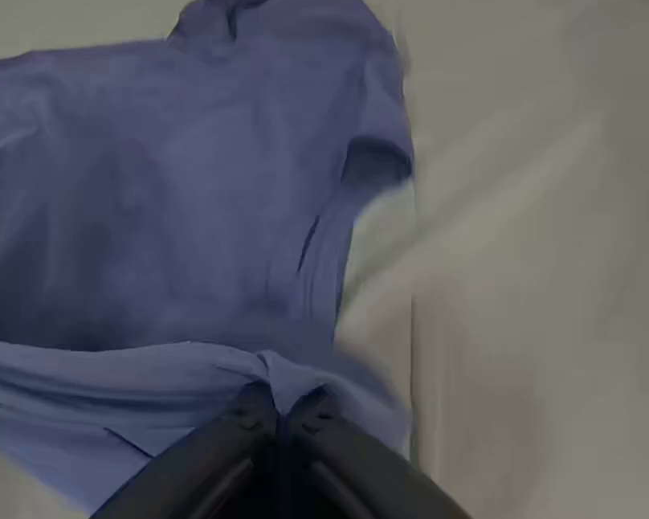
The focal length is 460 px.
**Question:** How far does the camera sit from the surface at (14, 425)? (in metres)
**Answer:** 0.164 m

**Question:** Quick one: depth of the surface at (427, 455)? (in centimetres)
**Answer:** 20.4 cm

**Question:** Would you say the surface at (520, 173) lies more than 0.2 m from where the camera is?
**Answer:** Yes

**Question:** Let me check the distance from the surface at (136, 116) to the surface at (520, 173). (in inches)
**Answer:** 11.2 in

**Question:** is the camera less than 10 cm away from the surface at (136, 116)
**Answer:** No

